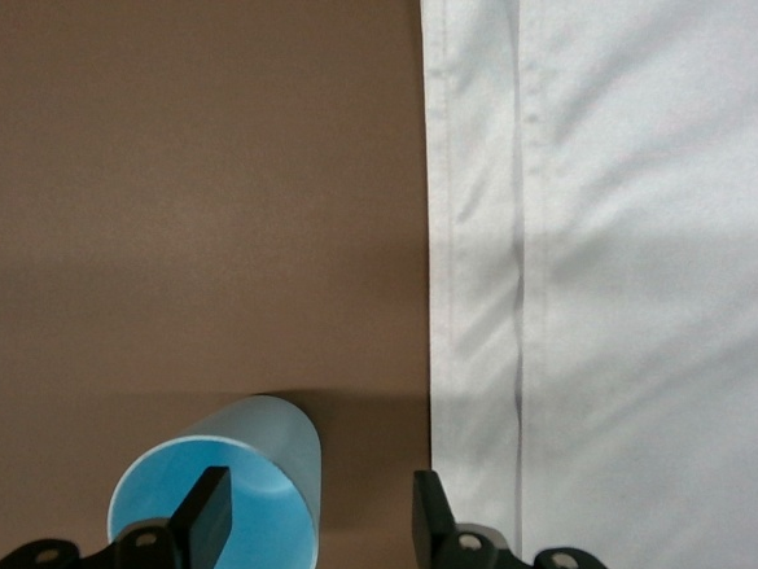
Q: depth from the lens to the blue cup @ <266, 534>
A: 22.8 cm
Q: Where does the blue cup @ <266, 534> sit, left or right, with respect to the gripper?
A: left
